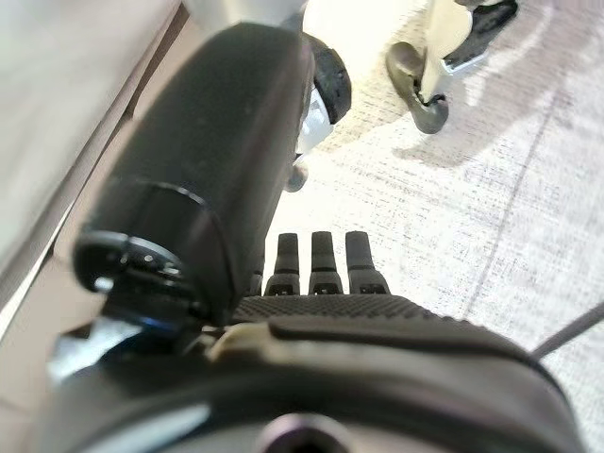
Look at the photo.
(1) Is the surface at <357, 21> at less than 49 inches from the camera?
Solution: Yes.
(2) Depth to the surface at <465, 277>, please. I need it in inches.
Solution: ~22.4 inches.
(3) The surface at <56, 29> closer than 7 inches to the lens?
Solution: No.
(4) distance camera the surface at <547, 267>
I need it in inches.
Solution: ~21.7 inches.
(5) I'd like to know which is nearer the camera: the surface at <331, 200> or the surface at <197, 72>.
Solution: The surface at <197, 72>.
(6) How far is it from the surface at <357, 21> over to the surface at <574, 40>? I need it in inches.
Solution: ~17.4 inches.
